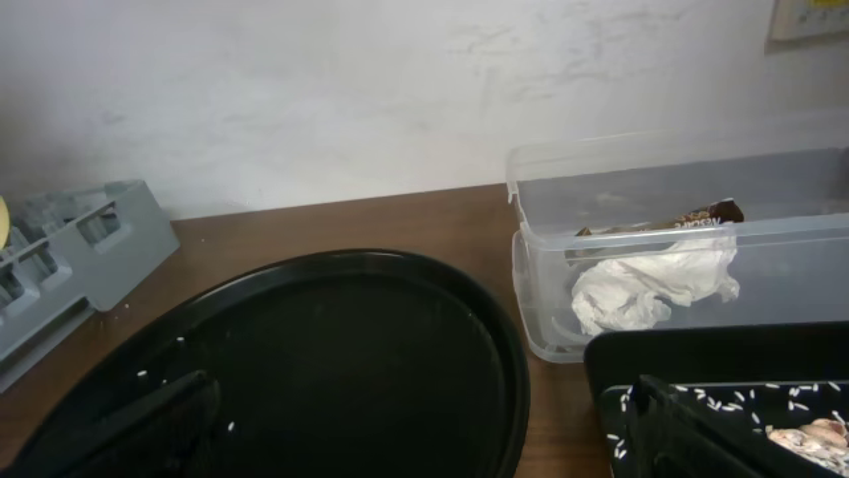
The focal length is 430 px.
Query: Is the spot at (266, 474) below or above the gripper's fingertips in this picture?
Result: below
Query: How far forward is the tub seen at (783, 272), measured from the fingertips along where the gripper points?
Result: 15.7 centimeters
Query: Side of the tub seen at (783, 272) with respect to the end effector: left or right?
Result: right
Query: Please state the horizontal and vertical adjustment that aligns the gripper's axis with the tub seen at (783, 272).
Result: 21.9 centimeters to the right, then 5.6 centimeters down
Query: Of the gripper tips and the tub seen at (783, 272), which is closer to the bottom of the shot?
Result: the gripper tips
